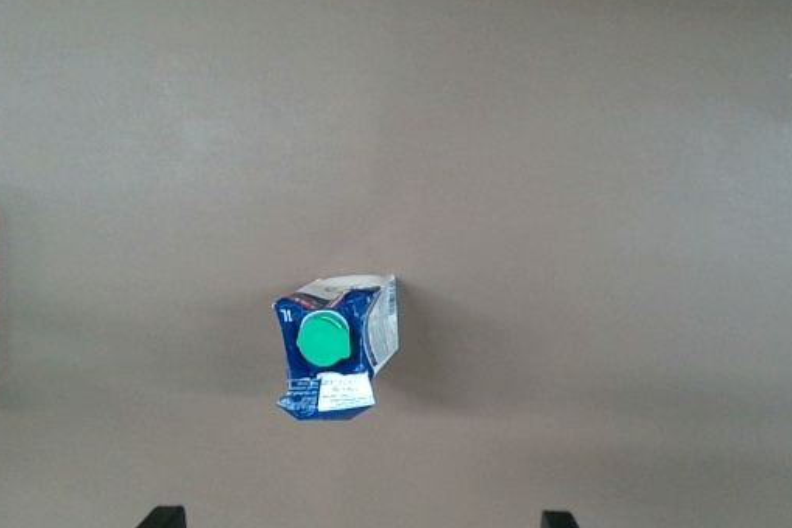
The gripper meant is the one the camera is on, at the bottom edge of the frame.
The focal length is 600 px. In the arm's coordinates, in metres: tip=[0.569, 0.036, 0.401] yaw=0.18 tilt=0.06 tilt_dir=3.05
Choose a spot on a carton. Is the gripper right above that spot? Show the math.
Carton: pixel (331, 348)
Where the gripper would land: (419, 327)
Error right in the picture ≈ -0.046 m
Error up in the picture ≈ 0.014 m, after correcting for the viewing angle (in raw pixels, the point is below the landing spot)
Picture right, in the arm's axes = (cos(yaw), sin(yaw)) = (cos(0.18), sin(0.18)) = (0.984, 0.179)
Picture up, in the arm's axes = (-sin(yaw), cos(yaw)) = (-0.179, 0.984)
Move = error right · picture right + error up · picture up = -0.046 · (0.984, 0.179) + 0.014 · (-0.179, 0.984) = (-0.048, 0.006) m
Goal = tip + move = (0.569, 0.036) + (-0.048, 0.006) = (0.521, 0.042) m
Length of the move = √((-0.048)² + 0.006²) = 0.048 m
Lined up (within 0.02 m)? 0.048 ≥ 0.02, so no
